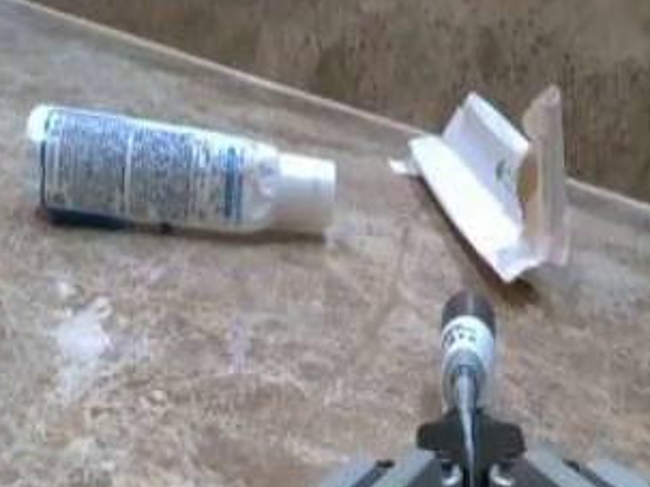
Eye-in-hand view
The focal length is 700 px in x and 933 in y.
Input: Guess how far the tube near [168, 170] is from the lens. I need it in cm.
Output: approximately 33.5 centimeters
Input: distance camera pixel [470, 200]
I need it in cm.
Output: approximately 37.8 centimeters
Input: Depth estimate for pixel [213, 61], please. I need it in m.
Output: approximately 0.611 meters
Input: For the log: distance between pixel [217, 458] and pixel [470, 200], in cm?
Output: approximately 19.8 centimeters
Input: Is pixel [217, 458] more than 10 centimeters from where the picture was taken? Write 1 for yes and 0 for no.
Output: 1
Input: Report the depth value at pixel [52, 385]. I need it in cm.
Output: approximately 25.2 centimeters
